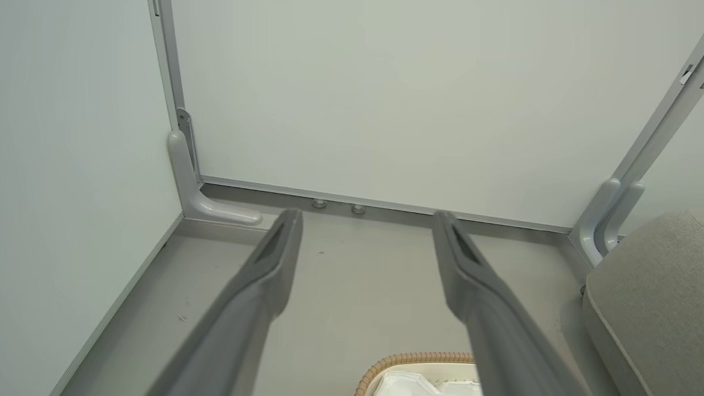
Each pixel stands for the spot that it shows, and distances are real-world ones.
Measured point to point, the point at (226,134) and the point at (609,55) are 83.3 cm apart.
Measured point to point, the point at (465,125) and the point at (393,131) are 16.4 cm apart.
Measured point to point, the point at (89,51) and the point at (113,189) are 19.3 cm apart.
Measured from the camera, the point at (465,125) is 74.5 cm away.
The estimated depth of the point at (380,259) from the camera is 82.1 cm.
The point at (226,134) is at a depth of 78.9 cm.
